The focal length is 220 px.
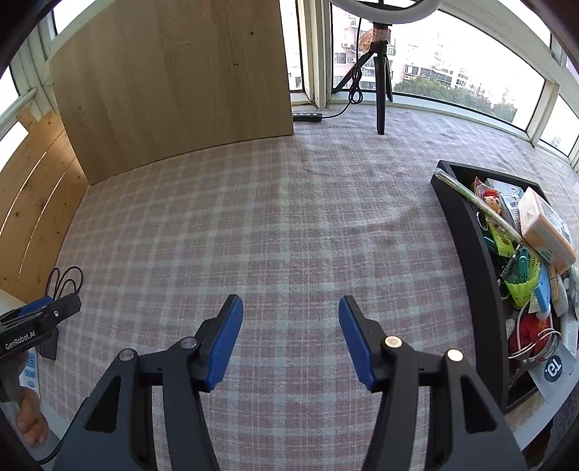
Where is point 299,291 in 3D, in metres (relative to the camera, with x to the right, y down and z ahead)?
(0.010, 0.052, 0.230)

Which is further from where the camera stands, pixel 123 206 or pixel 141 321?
pixel 123 206

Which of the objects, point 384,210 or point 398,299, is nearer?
point 398,299

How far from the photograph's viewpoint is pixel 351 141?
353 mm

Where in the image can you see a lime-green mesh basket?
(523, 279)

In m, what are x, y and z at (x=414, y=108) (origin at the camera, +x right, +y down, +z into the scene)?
(0.314, -0.335, 0.424)

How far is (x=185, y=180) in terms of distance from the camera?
0.335 metres

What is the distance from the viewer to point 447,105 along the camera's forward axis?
423 millimetres

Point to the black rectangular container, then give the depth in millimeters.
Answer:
(467,254), 214 millimeters

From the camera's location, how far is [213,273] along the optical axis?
0.811 feet

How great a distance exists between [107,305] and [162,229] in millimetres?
146

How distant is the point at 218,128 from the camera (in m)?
0.346

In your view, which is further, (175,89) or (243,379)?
(175,89)

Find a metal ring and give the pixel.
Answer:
(539, 344)

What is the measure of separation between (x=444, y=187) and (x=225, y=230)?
0.311 m

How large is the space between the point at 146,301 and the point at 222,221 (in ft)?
0.486

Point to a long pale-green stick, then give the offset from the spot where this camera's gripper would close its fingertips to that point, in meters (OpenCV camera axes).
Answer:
(478, 199), offset (0.241, -0.090, 0.078)

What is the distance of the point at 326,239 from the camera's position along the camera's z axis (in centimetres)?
25.8

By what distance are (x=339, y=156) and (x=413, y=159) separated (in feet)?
0.444

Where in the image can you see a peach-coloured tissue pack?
[546, 228]

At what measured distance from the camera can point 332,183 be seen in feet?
0.996

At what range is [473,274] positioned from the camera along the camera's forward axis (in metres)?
0.200
